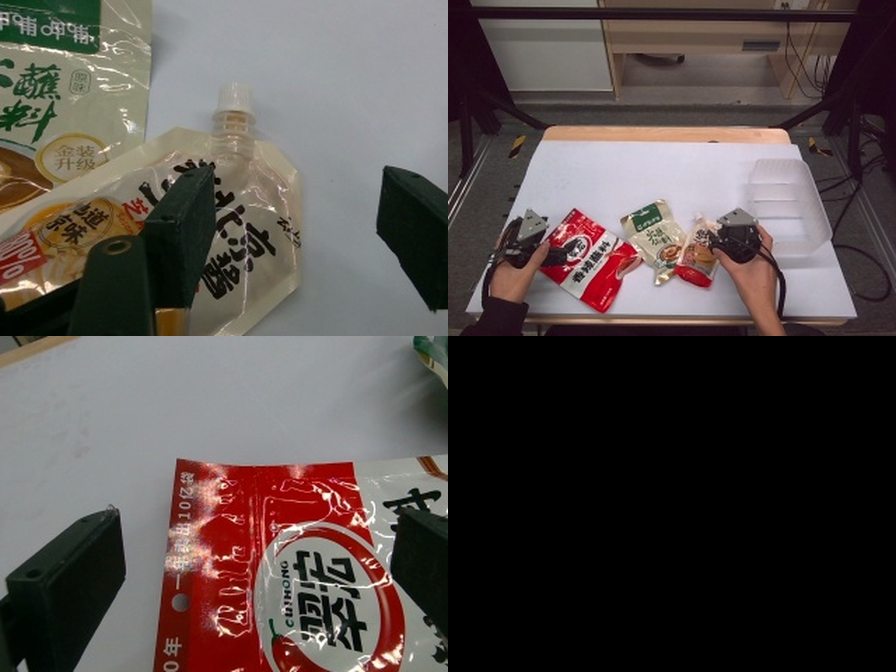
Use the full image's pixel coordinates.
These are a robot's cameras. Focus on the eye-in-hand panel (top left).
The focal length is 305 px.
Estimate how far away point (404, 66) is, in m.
0.230
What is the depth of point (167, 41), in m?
0.199
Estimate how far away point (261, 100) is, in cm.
18.7
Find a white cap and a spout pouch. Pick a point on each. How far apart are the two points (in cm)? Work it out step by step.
White cap: at (233, 98), depth: about 17.5 cm
Spout pouch: at (248, 210), depth: about 14.8 cm
Difference in the image plane: about 6.2 cm
Depth difference = 17.5 - 14.8 = 2.7 cm
Distance = sqrt(difference in the image plane^2 + depth difference^2) = sqrt(6.2^2 + 2.7^2) = 6.8 cm
